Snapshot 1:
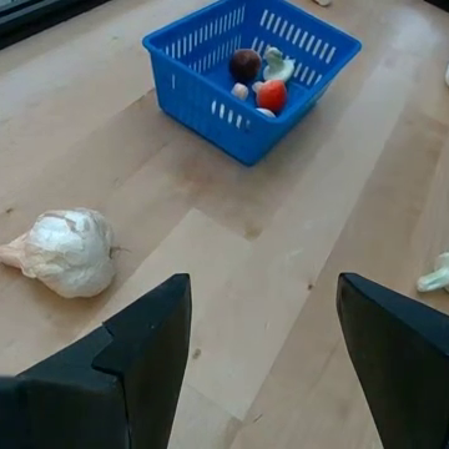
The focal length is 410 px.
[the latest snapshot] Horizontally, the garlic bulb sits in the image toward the left.
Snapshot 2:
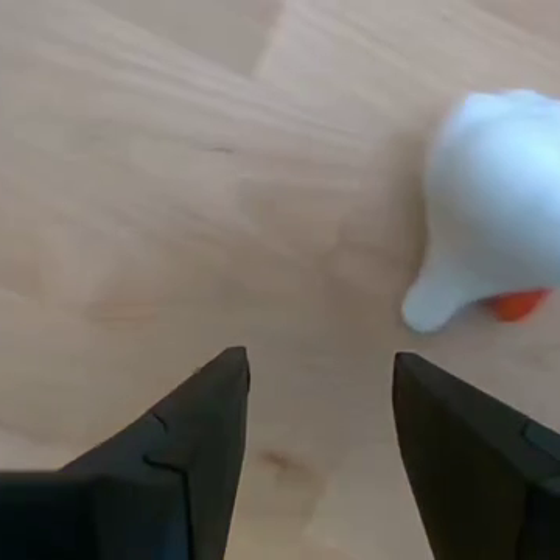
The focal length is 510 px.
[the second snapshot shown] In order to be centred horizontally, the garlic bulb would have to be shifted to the left.
